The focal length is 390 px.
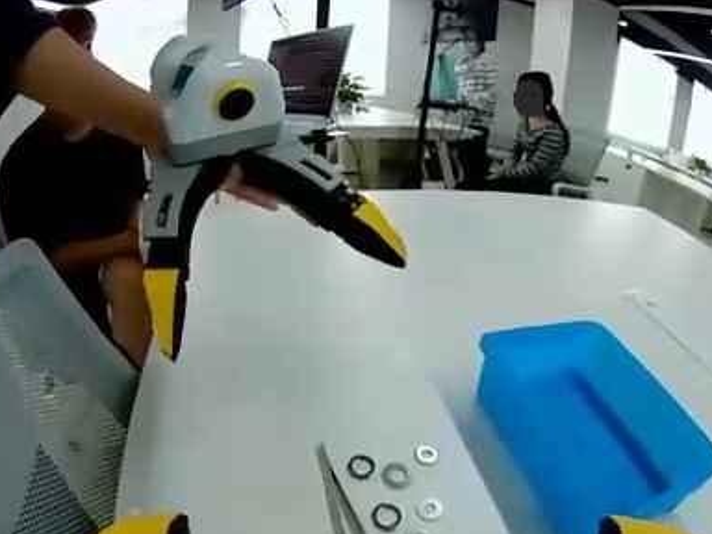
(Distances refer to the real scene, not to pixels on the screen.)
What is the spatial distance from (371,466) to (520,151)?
220.6 cm

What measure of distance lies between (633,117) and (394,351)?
216.64 inches

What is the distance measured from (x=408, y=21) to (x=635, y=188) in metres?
2.987

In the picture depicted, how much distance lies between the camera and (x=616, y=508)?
174mm

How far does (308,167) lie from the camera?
265mm

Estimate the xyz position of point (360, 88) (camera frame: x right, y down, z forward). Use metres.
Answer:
(0.006, -1.510, 3.050)

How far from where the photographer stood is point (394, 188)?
9.444 feet

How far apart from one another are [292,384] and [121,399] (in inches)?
6.11

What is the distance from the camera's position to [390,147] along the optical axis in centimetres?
279.8

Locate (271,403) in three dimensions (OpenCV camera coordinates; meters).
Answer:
(-0.064, 0.098, 0.273)

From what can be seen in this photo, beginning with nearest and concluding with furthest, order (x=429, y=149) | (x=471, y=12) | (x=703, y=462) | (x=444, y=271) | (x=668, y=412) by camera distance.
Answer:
1. (x=703, y=462)
2. (x=668, y=412)
3. (x=444, y=271)
4. (x=471, y=12)
5. (x=429, y=149)

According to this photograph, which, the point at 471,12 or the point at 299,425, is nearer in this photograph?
the point at 299,425

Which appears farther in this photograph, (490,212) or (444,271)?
(490,212)

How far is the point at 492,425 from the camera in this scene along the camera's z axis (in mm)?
252

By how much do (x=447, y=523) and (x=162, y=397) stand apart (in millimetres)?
233

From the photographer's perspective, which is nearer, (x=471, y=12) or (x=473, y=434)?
(x=473, y=434)

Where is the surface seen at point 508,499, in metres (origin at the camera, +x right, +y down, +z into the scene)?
(0.093, 0.140, 0.195)

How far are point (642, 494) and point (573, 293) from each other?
290 millimetres

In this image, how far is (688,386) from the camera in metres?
0.276

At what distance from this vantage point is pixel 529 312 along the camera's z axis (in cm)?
39.0

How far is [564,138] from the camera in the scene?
1854mm

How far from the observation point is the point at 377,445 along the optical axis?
9.39 inches

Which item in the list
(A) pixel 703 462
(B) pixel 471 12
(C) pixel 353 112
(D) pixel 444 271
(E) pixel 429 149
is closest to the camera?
(A) pixel 703 462
